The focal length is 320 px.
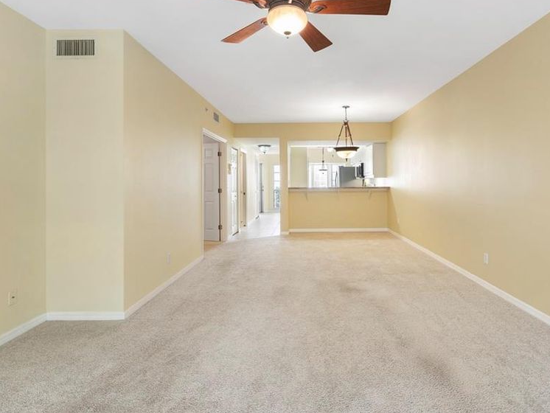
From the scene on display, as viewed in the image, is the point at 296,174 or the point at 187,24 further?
the point at 296,174

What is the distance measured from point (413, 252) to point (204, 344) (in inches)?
157

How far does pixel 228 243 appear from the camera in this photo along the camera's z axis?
6.69m

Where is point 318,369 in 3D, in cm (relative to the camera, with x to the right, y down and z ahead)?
(29, 103, 202)

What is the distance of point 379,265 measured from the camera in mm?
4471

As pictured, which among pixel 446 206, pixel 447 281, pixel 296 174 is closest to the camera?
pixel 447 281

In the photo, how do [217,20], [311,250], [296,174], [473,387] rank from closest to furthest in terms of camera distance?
[473,387] → [217,20] → [311,250] → [296,174]

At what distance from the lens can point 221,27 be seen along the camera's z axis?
2806 mm

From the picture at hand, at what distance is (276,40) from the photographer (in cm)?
300

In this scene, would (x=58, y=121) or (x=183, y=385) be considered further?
(x=58, y=121)

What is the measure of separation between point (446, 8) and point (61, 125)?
11.0ft

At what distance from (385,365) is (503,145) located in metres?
2.46

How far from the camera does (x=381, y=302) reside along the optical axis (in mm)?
3093

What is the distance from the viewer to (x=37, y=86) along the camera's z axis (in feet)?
9.40

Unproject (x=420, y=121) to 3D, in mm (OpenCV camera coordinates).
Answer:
(2520, -1469, 5232)

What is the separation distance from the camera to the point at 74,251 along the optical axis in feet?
9.86

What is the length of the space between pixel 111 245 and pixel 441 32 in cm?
352

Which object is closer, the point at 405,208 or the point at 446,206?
the point at 446,206

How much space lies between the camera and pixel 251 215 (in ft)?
33.3

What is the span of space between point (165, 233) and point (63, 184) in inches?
45.5

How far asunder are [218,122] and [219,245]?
2.37m

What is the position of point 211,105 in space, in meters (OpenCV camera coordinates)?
(-1.05, -1.74, 5.54)

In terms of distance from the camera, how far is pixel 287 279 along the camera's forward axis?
3.98 m
